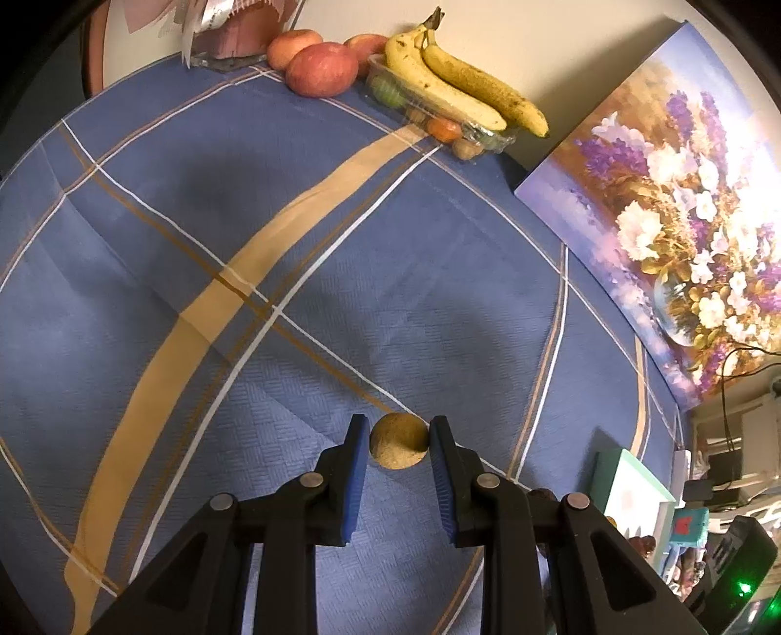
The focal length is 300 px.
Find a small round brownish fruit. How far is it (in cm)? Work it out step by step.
Position in the image: (400, 435)
Edges: (399, 412), (399, 469)
Size in pixels = 469 - 412 = 57 px
Actual size ≈ 2.4 cm
Distance = focal length · actual size / size in pixels = 300 · 2.4 / 57 = 12.6 cm
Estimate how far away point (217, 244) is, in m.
0.155
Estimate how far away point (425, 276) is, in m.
0.210
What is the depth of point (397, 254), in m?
0.206
